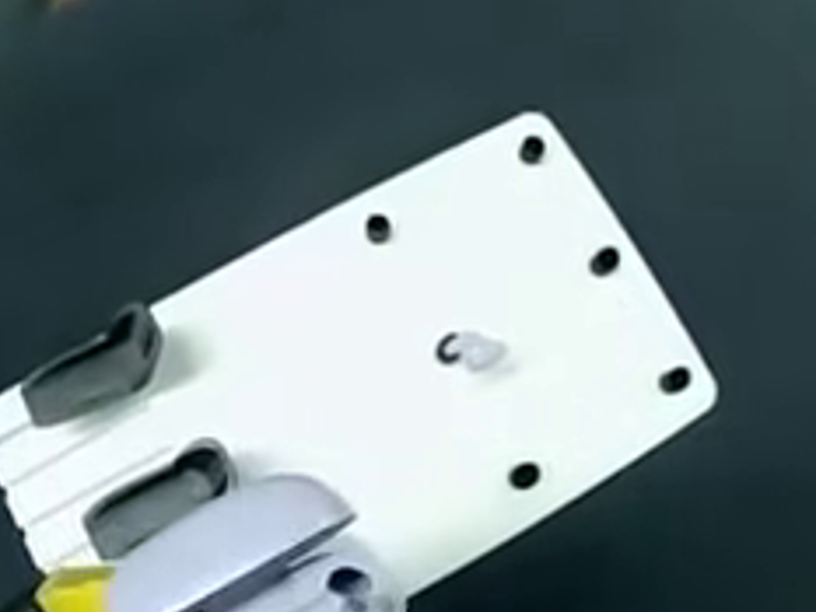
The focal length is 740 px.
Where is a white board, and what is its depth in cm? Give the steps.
Pixel: (306, 365)
Endpoints: (256, 253), (434, 578)
Size in the image = sqrt((434 - 256)^2 + (578 - 253)^2) = 371 px
Physical size ≈ 15.6 cm
Depth = focal length * physical size / size in the image = 740 * 15.6 / 371 = 31.1 cm
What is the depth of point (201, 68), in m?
0.340
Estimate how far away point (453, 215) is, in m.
0.316
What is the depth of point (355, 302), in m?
0.310
